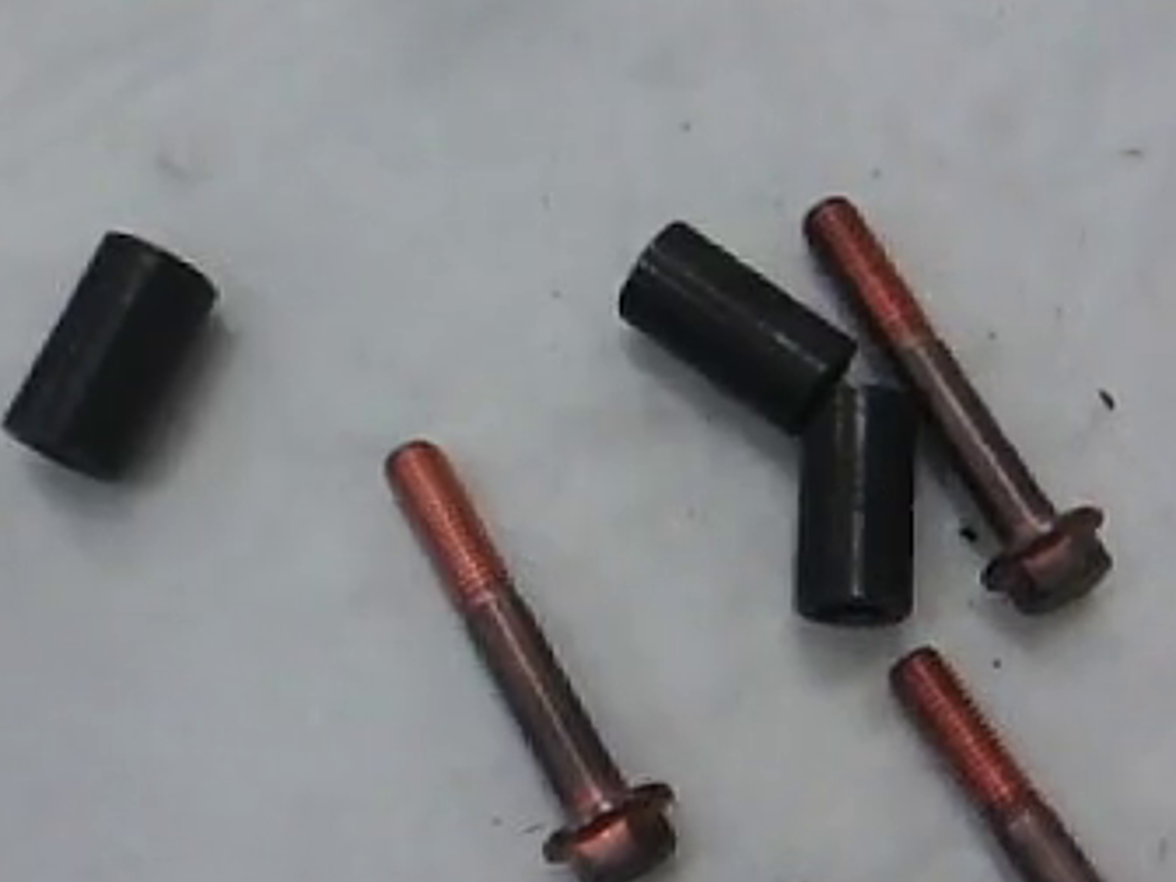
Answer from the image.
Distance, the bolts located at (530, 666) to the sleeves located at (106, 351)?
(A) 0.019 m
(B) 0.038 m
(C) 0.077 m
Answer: (C)
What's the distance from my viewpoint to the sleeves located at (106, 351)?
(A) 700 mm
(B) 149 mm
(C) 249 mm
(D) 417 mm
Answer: (C)
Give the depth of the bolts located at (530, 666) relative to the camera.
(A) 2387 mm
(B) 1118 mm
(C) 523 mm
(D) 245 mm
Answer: (D)
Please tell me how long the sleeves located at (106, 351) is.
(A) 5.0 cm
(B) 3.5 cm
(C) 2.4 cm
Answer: (B)
